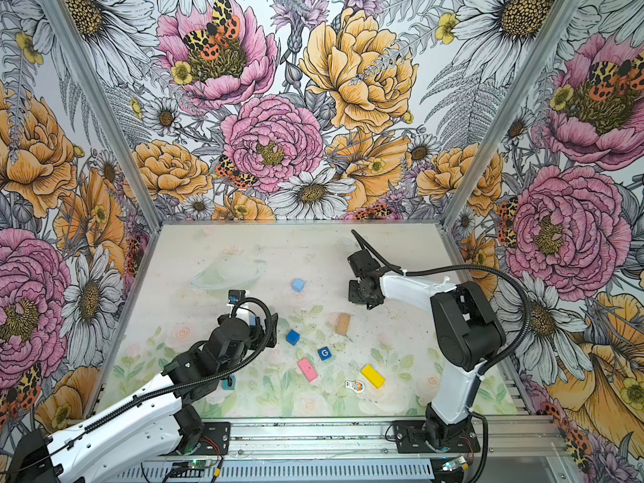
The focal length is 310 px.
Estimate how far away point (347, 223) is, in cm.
126.6
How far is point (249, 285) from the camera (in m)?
1.06
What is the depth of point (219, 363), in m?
0.56
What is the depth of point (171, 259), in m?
1.12
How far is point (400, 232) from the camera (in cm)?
121.2
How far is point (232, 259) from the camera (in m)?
1.12
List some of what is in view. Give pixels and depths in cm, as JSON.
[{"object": "pink rectangular block", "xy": [306, 365], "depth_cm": 86.4}, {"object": "yellow rectangular block", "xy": [368, 369], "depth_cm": 85.9}, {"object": "dark blue cube", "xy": [292, 337], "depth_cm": 91.3}, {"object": "blue letter G block", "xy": [324, 353], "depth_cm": 88.2}]
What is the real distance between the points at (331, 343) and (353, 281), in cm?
19.7
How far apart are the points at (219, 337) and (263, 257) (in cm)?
59.2
